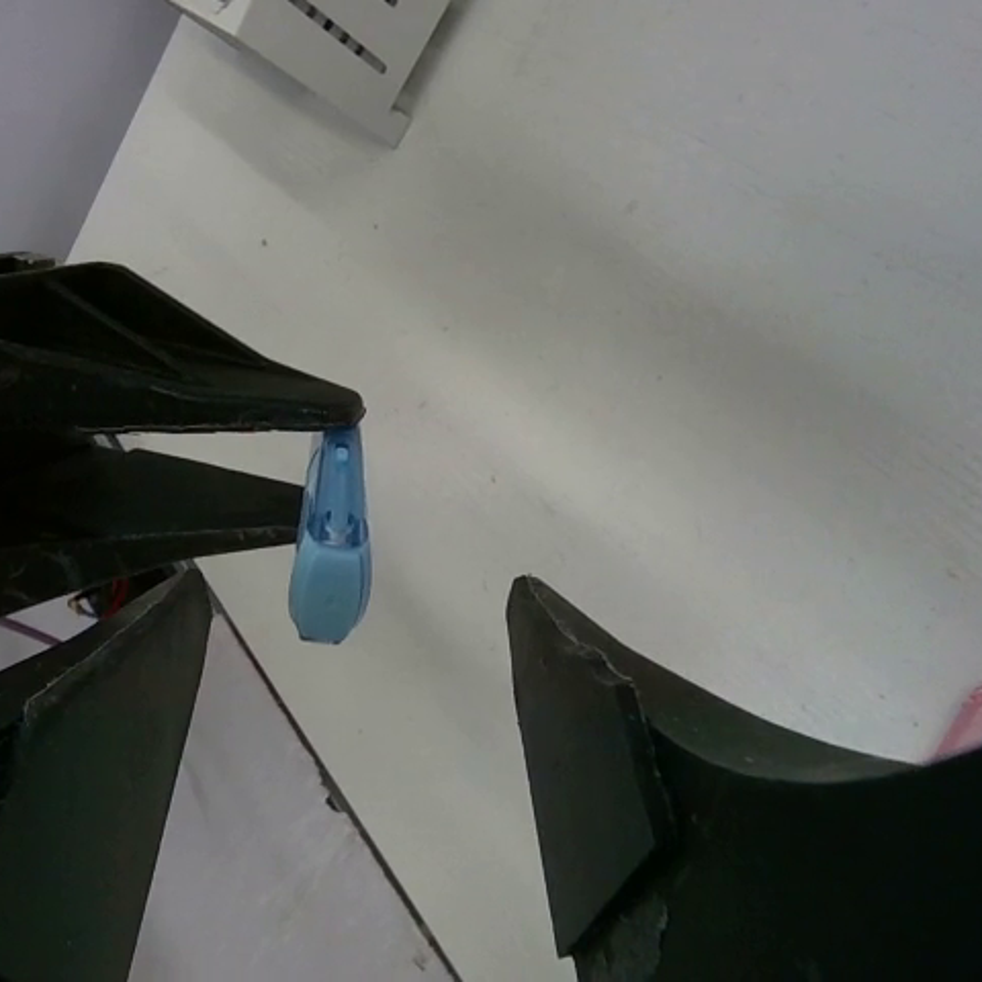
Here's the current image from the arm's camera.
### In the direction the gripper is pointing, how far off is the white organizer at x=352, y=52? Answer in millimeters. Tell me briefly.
394 mm ahead.

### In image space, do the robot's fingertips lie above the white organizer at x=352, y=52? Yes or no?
No.

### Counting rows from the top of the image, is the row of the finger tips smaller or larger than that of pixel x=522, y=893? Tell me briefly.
The row number is smaller for the finger tips.

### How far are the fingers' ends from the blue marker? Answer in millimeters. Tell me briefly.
My estimate: 10 mm.

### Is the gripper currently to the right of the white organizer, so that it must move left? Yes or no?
yes

